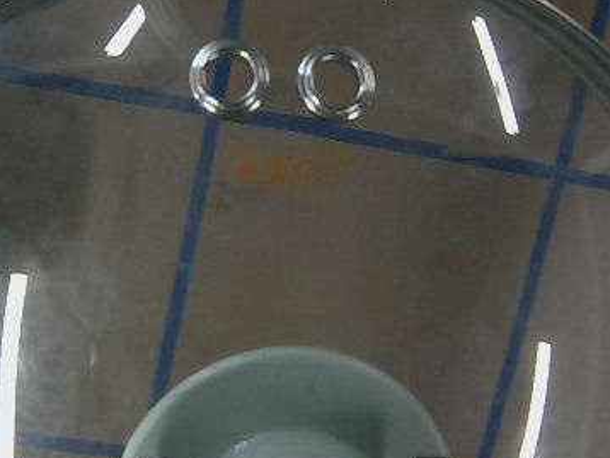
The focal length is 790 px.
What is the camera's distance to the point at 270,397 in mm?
167

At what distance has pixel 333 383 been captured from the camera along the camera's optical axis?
0.557ft

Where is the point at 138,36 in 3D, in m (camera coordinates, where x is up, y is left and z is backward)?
(0.052, 0.044, -0.207)

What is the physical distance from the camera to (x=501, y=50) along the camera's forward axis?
225 mm

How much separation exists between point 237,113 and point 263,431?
12.0cm

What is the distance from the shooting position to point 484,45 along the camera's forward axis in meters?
0.225

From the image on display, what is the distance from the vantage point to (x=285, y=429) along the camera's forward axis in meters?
0.162

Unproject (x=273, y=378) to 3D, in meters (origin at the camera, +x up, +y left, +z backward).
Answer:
(-0.032, 0.007, -0.170)

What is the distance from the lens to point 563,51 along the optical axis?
0.729 ft

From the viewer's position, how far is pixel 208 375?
0.170 meters

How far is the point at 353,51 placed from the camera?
22.8 cm

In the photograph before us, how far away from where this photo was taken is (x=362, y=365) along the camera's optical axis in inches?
7.18

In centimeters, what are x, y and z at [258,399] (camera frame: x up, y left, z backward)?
(-3.6, 1.0, -16.6)
